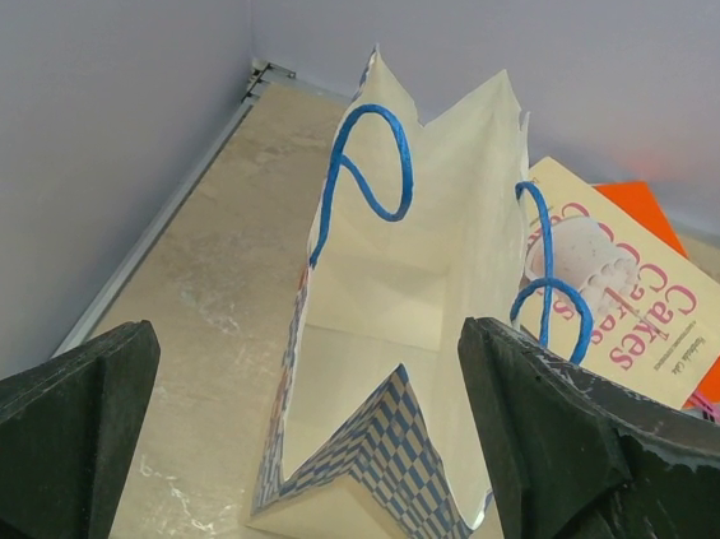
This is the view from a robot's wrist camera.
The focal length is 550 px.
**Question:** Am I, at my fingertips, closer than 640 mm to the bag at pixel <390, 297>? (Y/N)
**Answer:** Y

